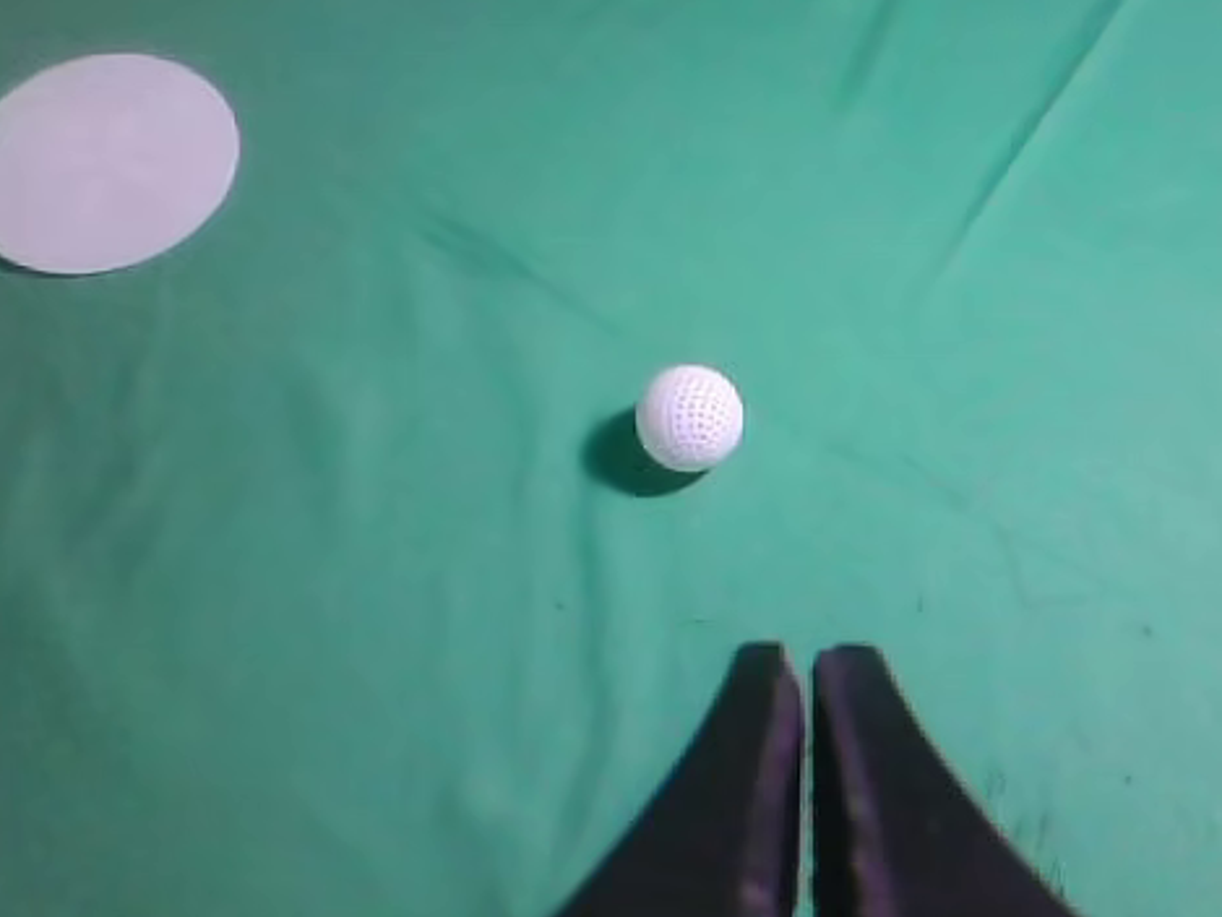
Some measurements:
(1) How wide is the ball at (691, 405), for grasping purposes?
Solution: around 39 mm
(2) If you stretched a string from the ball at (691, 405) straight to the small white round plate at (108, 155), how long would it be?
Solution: around 315 mm
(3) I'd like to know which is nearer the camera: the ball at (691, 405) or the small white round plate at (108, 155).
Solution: the ball
